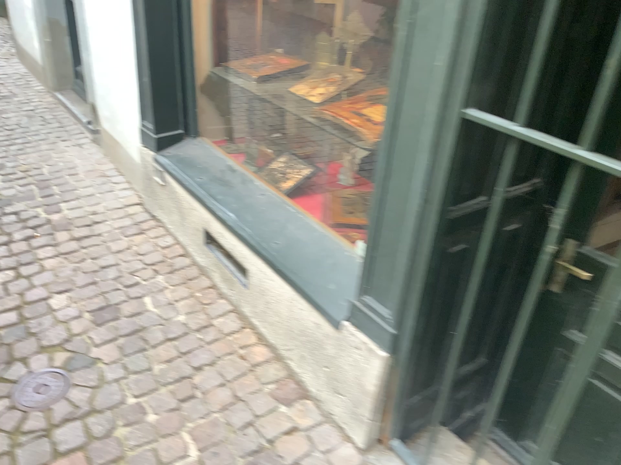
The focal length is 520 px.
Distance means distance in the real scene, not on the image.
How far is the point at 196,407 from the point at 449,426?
3.28ft

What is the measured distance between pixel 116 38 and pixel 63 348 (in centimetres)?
163

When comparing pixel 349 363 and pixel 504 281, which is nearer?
pixel 349 363

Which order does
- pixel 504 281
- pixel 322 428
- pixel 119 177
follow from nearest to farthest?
pixel 322 428 → pixel 504 281 → pixel 119 177

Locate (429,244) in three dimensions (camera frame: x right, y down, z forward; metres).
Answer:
(0.31, 0.03, 1.28)

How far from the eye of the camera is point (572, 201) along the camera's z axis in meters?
1.58

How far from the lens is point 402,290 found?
135 cm

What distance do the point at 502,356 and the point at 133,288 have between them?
60.6 inches

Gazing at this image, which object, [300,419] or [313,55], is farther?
[313,55]

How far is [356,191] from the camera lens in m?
2.20

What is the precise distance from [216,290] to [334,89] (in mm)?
999

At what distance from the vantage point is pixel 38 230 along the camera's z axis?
2604mm

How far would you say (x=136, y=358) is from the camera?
1.90m

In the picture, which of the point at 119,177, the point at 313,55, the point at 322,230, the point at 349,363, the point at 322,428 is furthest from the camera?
the point at 119,177

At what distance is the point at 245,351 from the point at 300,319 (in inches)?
15.3

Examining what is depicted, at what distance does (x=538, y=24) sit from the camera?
4.06 feet

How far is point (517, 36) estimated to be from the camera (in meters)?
1.20

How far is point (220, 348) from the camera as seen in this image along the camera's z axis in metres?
1.97

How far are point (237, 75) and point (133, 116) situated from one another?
0.69 metres

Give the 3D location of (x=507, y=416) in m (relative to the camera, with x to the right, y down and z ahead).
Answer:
(0.77, 0.70, 1.97)

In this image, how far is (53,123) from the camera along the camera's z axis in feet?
12.9

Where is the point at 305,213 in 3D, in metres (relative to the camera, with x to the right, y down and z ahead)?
(0.00, -0.08, 2.08)

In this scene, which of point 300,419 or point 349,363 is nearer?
point 349,363
